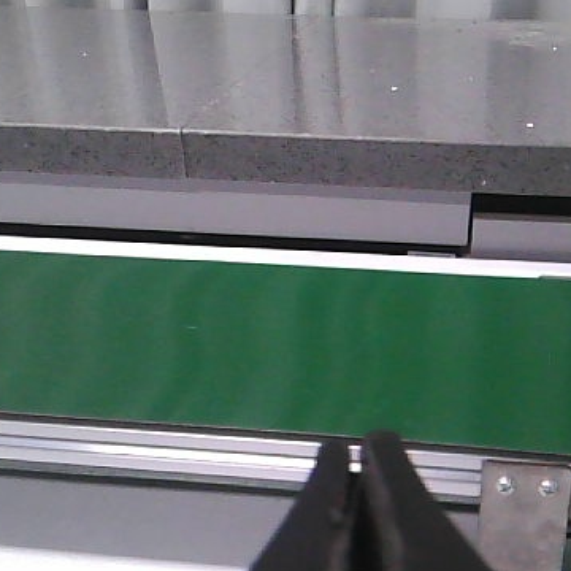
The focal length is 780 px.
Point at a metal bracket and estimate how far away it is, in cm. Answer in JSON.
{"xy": [524, 495], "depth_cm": 30.0}
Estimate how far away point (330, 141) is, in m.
0.587
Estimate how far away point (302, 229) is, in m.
0.636
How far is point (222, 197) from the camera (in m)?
0.628
